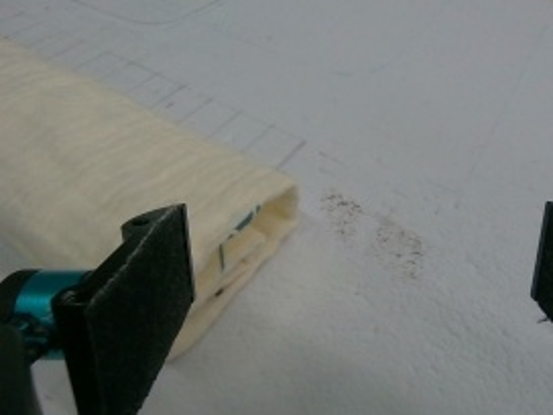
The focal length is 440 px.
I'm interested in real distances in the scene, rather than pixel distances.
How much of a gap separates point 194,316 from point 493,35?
0.27 m

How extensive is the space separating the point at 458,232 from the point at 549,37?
0.673 ft

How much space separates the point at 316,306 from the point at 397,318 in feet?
0.10

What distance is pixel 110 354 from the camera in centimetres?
7.0

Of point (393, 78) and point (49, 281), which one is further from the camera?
point (393, 78)

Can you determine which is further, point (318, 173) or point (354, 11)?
point (354, 11)

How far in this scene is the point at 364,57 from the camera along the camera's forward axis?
10.46 inches

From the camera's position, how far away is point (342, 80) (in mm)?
250

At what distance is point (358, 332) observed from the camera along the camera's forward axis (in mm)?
148

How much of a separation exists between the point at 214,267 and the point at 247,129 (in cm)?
8.6

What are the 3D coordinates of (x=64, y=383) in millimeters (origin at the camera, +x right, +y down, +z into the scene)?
(-63, 52, 137)

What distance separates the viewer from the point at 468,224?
179 millimetres

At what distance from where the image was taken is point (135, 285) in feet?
0.26

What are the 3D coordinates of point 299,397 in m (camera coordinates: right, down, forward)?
(0.007, 0.058, 0.134)

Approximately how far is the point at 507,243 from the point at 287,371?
0.10 m

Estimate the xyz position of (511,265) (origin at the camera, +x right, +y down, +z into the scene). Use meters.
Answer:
(0.092, 0.023, 0.166)

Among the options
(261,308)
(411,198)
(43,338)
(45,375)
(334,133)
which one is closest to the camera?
(43,338)

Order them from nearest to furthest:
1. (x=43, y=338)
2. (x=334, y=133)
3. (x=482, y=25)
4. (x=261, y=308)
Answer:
(x=43, y=338)
(x=261, y=308)
(x=334, y=133)
(x=482, y=25)

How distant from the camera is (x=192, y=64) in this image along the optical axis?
259 mm

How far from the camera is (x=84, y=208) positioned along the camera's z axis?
0.520ft

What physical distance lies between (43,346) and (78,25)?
0.27 m

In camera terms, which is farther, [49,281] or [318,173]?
[318,173]

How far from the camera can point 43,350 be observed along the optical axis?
71 mm
